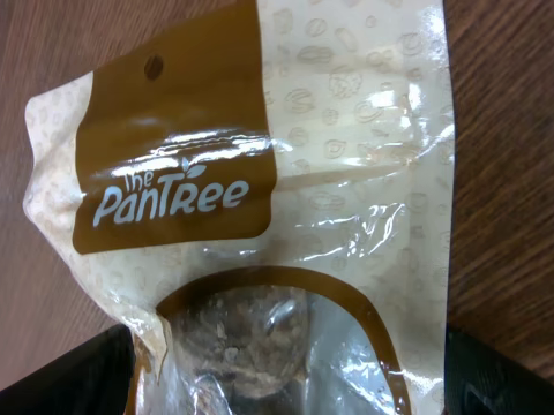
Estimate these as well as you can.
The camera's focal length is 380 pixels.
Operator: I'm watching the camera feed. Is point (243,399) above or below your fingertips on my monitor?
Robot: Below
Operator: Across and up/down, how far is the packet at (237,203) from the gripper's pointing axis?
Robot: 0.013 metres left / 0.033 metres up
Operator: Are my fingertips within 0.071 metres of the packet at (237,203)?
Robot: Yes
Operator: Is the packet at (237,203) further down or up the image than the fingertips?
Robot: Up
